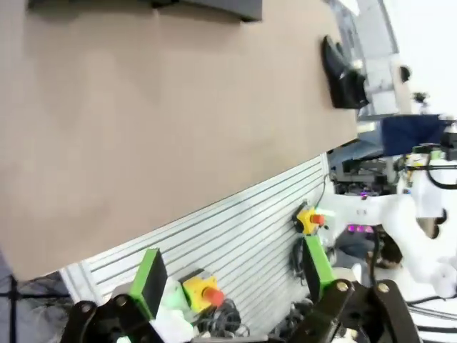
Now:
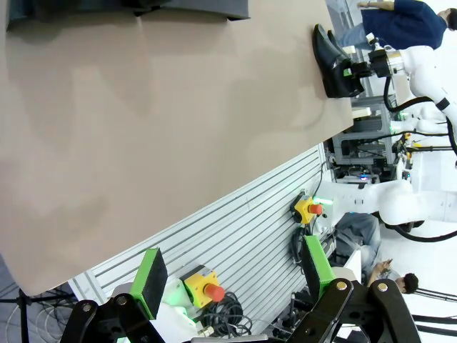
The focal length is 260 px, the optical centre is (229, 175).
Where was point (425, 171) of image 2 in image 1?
[425, 190]
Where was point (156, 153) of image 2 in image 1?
[164, 145]
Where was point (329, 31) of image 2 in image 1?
[337, 43]
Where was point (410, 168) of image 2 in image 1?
[410, 186]
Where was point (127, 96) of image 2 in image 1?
[140, 85]
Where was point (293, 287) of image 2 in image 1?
[293, 298]
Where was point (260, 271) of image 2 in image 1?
[259, 279]
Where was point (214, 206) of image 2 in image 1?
[217, 208]
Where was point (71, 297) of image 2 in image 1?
[65, 298]
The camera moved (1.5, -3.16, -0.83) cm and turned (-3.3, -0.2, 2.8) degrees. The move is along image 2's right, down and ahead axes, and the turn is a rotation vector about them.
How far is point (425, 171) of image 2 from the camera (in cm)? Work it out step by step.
Same point in image 1: (425, 190)
Lens distortion: too large to triangulate
Depth ≈ 241.6 cm
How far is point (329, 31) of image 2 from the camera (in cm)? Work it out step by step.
Same point in image 1: (337, 43)
Lens distortion: too large to triangulate
Depth ≈ 84.4 cm
